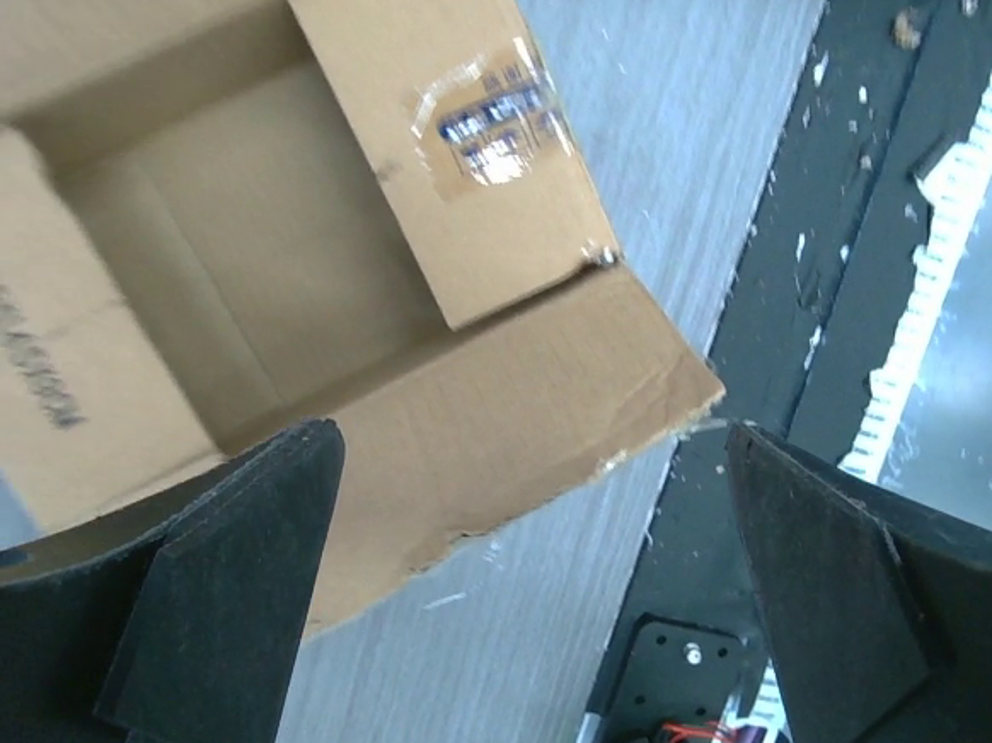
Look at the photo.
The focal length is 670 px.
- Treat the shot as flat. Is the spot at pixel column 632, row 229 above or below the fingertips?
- Above
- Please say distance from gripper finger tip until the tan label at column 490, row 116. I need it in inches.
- ~5.8in
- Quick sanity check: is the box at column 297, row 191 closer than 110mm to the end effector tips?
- No
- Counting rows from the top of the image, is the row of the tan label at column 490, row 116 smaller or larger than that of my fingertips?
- Smaller
